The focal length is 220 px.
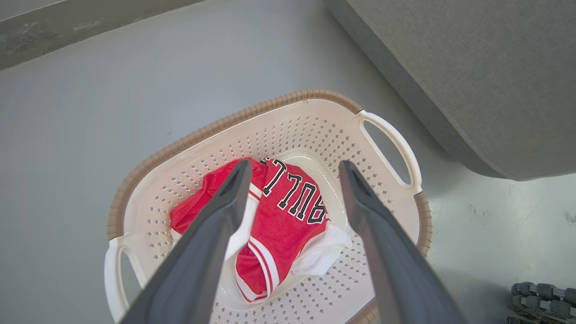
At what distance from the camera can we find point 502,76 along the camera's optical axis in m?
0.239

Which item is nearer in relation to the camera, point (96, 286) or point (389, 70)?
point (96, 286)

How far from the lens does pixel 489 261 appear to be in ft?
1.236

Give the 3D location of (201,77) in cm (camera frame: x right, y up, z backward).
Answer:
(-15.5, 14.1, -39.6)

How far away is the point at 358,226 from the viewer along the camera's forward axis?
83 mm

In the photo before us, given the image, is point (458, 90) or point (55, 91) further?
point (55, 91)

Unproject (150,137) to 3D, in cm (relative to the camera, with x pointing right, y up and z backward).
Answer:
(-21.8, 2.9, -34.8)

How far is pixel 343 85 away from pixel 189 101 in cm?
29.3

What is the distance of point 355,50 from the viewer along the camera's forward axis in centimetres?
47.5

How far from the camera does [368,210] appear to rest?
0.248 feet

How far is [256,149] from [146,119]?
0.200 metres

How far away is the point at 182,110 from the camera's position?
37.1 cm

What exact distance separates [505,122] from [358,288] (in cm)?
26.6

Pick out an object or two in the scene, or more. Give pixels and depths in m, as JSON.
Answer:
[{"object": "cream basket", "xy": [314, 122], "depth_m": 0.299}]

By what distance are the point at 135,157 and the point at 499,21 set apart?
49.6 cm

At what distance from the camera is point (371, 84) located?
453 millimetres

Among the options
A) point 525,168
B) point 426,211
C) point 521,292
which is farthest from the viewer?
point 521,292

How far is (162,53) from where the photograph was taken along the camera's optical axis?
1.305 feet
